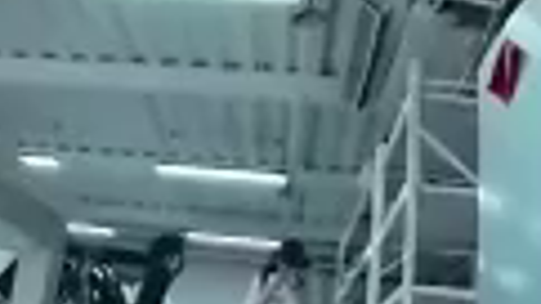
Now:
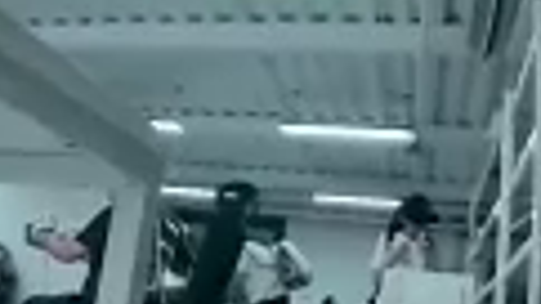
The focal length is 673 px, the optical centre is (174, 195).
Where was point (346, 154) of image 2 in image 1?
[220, 195]
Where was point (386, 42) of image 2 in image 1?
[263, 89]
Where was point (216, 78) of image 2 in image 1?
[95, 116]
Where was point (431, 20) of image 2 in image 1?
[308, 71]
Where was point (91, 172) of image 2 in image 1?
out of view
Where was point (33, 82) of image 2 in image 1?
out of view
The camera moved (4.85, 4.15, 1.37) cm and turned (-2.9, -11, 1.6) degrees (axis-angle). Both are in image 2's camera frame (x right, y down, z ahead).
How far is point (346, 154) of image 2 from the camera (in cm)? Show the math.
Same point in image 1: (220, 195)
Lens distortion: small
With the camera's turn undone = (220, 195) rotated by (2.9, 11, -1.6) degrees = (353, 157)
Disparity in x = 353 − 346 = 7 px, too small to triangulate
Estimated depth ≈ 484.0 cm
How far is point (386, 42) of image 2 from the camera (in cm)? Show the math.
Same point in image 1: (263, 89)
Lens distortion: too large to triangulate
Estimated depth ≈ 429.7 cm
